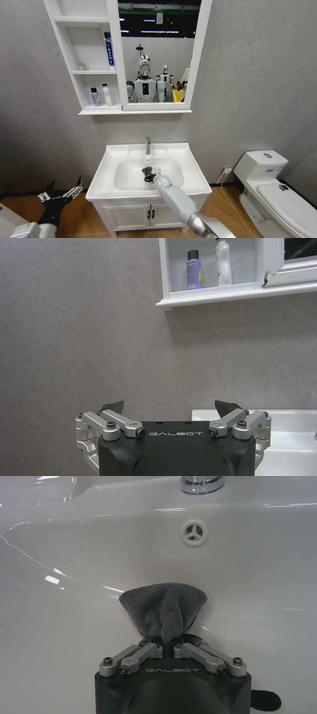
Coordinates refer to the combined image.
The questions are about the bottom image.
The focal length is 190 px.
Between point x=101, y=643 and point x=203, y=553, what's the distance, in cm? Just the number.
16.2
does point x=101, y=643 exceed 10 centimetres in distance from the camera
yes
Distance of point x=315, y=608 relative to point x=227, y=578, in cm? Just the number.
8.9
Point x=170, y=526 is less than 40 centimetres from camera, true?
yes
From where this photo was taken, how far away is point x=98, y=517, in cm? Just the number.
22.7
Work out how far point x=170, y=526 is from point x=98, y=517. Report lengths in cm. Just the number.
8.9
